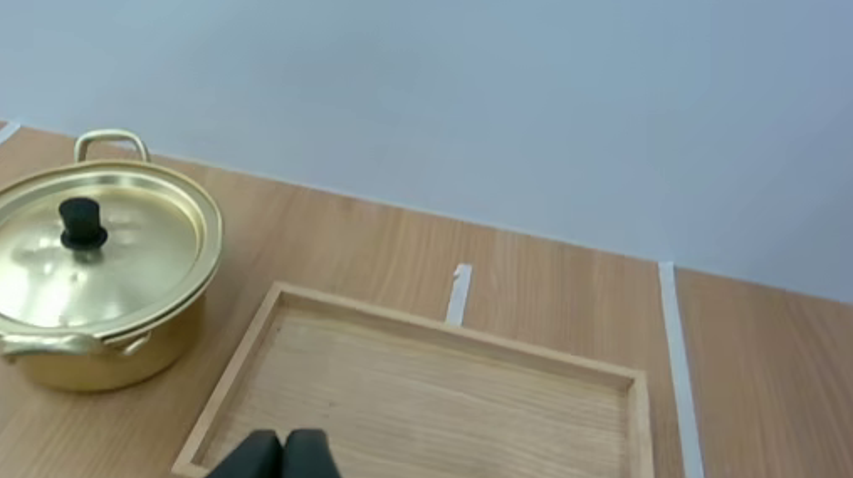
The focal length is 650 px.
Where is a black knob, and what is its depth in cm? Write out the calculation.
Location: (84, 233)
Edge pixels: (81, 198), (84, 249)
Apparent span = √((84 - 81)² + (249 - 198)²) = 51 px
Real span ≈ 3.2 cm
Depth = focal length × real span / apparent span = 650 × 3.2 / 51 = 40.8 cm
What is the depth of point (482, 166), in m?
0.530
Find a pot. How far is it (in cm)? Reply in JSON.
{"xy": [81, 270], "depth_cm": 38.5}
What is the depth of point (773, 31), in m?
0.407
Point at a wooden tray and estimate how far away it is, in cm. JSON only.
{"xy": [496, 455], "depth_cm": 39.1}
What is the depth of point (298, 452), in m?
0.107
